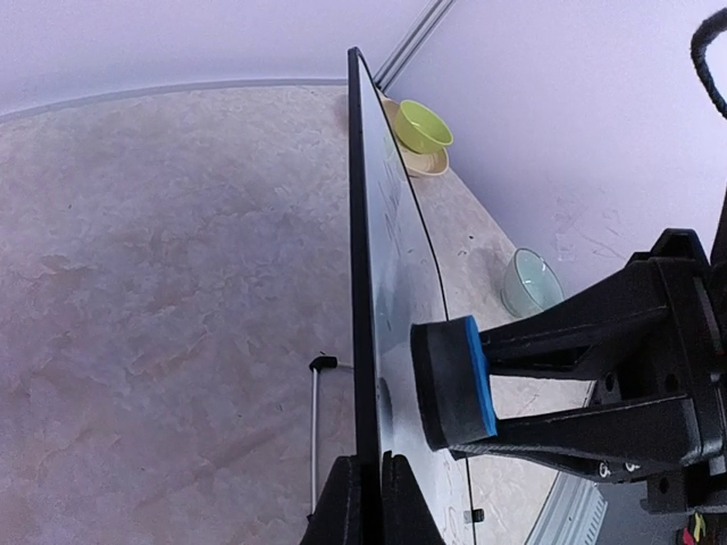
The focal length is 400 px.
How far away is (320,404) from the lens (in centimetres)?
34.0

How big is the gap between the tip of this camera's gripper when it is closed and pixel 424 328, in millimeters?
43

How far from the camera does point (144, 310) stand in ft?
0.971

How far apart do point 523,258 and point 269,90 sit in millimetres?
466

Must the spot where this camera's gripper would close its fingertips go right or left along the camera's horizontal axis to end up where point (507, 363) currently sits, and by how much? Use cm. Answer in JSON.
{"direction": "right", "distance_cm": 4.9}

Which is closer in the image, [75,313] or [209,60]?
[75,313]

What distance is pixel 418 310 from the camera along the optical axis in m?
0.181

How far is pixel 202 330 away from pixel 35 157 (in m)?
0.255

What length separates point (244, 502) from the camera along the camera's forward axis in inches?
10.15

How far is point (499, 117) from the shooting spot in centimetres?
71.6

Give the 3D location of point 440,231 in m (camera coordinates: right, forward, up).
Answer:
(0.114, 0.594, 0.064)

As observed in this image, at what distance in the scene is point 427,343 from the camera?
0.111 meters

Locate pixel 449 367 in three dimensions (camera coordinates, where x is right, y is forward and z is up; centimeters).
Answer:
(2.3, 10.6, -2.6)

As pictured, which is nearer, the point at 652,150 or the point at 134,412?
the point at 134,412

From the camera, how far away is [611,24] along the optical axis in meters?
0.510

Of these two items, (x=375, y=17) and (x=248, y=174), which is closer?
(x=248, y=174)

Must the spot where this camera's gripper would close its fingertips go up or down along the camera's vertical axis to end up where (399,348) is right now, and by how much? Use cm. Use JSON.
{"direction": "up", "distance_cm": 2.5}

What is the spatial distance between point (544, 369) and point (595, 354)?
0.020m

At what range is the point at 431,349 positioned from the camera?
110 millimetres

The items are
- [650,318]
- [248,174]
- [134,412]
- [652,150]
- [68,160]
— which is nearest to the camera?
[650,318]

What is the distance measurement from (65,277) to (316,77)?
577 mm

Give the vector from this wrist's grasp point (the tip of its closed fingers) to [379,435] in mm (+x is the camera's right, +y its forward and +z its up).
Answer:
(3, 4, 9)

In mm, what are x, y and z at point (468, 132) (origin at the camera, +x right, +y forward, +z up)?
(212, 767, 288)

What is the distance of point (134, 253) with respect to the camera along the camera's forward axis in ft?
1.036

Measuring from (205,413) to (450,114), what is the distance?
72.9 cm

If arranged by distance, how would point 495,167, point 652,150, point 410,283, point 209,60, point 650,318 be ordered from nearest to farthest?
point 650,318
point 410,283
point 209,60
point 652,150
point 495,167

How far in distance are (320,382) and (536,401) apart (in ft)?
1.082
